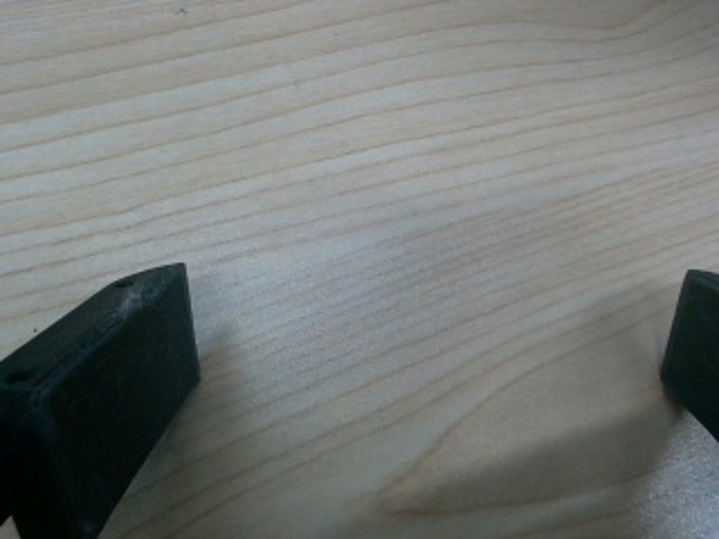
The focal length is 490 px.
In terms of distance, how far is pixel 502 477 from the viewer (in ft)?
0.294

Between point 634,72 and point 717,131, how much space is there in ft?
0.087

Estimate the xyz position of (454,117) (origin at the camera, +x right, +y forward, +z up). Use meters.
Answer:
(0.025, 0.125, 0.039)

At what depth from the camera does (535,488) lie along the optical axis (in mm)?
89

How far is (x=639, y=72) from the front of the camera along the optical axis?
0.425 ft

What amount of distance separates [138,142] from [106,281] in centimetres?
3.8

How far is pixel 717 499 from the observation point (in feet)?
0.283

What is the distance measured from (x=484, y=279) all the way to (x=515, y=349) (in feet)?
0.054

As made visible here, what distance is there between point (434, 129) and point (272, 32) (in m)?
0.057

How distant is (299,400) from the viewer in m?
0.098

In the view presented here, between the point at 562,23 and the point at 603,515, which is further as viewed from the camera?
the point at 562,23

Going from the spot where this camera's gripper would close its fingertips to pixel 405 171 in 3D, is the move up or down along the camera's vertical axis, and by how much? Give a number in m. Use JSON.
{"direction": "up", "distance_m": 0.031}

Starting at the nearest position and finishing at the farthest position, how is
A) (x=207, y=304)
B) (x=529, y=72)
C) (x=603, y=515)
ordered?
(x=603, y=515)
(x=207, y=304)
(x=529, y=72)

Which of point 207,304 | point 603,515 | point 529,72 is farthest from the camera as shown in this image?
point 529,72

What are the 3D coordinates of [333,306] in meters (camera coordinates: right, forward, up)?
(-0.005, 0.105, -0.008)

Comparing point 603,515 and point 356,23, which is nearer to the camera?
point 603,515

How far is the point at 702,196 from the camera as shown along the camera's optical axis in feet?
0.369

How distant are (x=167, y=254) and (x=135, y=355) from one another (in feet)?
0.144

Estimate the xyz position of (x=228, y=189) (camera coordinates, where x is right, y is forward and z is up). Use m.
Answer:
(-0.031, 0.119, 0.019)

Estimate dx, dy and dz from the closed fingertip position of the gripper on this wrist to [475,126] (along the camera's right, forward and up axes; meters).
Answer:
(0.014, 0.011, 0.044)

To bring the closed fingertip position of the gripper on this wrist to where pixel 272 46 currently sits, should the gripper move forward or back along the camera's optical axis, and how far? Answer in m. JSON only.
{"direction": "forward", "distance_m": 0.025}

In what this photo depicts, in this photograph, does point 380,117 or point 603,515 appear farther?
point 380,117

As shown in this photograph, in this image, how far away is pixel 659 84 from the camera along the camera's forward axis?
0.127m

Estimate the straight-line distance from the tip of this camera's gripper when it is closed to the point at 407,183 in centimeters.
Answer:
2.9

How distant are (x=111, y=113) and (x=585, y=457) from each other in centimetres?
13.8

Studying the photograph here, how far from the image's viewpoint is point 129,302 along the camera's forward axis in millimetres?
75

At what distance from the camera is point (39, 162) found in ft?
0.409
